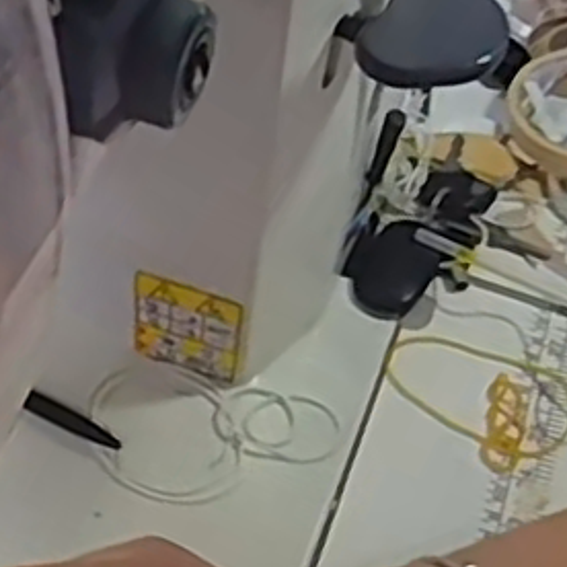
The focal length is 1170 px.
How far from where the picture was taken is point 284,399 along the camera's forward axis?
53.1 cm

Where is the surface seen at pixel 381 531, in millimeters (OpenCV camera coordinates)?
(42, 105, 496)

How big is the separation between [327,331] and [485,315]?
0.08 metres

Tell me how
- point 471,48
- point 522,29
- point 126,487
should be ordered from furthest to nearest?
point 522,29, point 126,487, point 471,48

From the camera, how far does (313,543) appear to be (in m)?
0.50

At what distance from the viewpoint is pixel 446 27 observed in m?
0.40

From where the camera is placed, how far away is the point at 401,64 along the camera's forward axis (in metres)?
0.38

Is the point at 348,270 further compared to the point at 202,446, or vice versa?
the point at 348,270

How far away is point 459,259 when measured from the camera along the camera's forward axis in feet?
1.90

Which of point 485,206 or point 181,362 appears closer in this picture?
point 181,362

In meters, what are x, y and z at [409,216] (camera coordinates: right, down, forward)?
(0.065, -0.034, 0.602)

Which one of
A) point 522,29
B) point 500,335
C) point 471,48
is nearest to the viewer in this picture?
point 471,48

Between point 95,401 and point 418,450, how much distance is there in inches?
5.72

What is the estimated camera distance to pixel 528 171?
2.051 feet

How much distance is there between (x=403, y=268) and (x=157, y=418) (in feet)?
0.48

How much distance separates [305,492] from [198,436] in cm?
5.4

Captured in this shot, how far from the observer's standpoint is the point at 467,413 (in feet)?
1.75

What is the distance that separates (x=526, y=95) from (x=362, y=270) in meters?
0.15

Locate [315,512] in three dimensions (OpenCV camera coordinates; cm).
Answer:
(1.4, 9.8, 49.9)

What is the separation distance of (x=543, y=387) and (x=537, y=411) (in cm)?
1.6

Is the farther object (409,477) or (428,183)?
(428,183)

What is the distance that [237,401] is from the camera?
0.53m

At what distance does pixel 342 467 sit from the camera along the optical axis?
512mm
